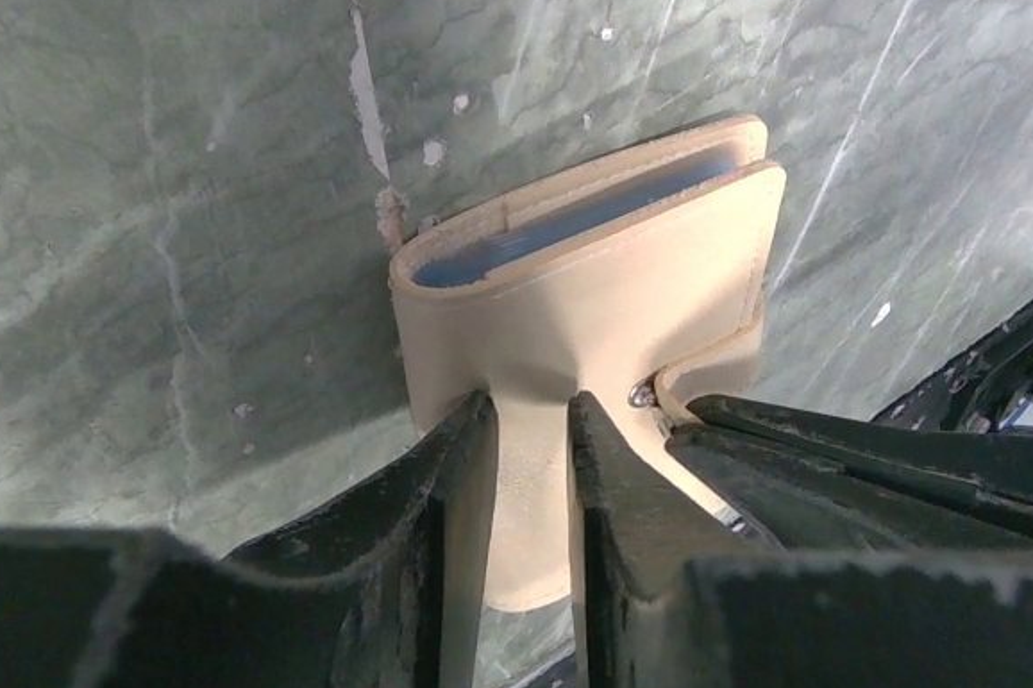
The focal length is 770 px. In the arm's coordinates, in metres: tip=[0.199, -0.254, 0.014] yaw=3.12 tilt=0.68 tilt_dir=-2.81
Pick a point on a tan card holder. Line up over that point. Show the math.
Tan card holder: pixel (610, 313)
Going straight down, the gripper lands at: (527, 400)
Offset right in the picture ~ 0.016 m
Offset up in the picture ~ 0.017 m
Picture right, in the arm's axes = (cos(yaw), sin(yaw)) = (cos(3.12), sin(3.12)) = (-1.000, 0.022)
Picture up, in the arm's axes = (-sin(yaw), cos(yaw)) = (-0.022, -1.000)
Move = offset right * picture right + offset up * picture up = 0.016 * (-1.000, 0.022) + 0.017 * (-0.022, -1.000) = (-0.016, -0.017) m
New position = tip + move = (0.199, -0.254) + (-0.016, -0.017) = (0.183, -0.271) m
Length of the move = sqrt((-0.016)**2 + (-0.017)**2) = 0.023 m
Lined up already (within 0.02 m)? 0.023 >= 0.02, so no
